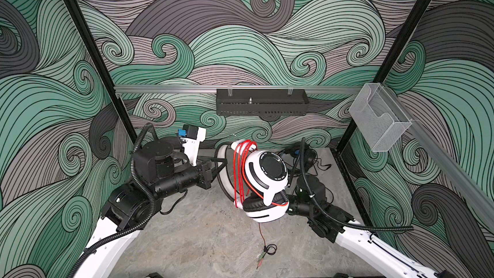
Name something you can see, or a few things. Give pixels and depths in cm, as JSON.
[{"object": "black headphone cable", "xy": [329, 165], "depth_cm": 117.6}, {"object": "black perforated metal tray", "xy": [273, 102], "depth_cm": 98.9}]
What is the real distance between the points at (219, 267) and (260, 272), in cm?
15.9
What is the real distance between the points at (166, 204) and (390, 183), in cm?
101.3
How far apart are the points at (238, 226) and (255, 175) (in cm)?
58.5
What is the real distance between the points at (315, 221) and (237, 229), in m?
0.45
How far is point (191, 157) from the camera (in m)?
0.48
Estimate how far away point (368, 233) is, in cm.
49.0
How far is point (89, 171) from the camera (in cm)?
84.6
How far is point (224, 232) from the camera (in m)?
0.92
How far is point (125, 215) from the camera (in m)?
0.37
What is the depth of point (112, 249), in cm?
37.3
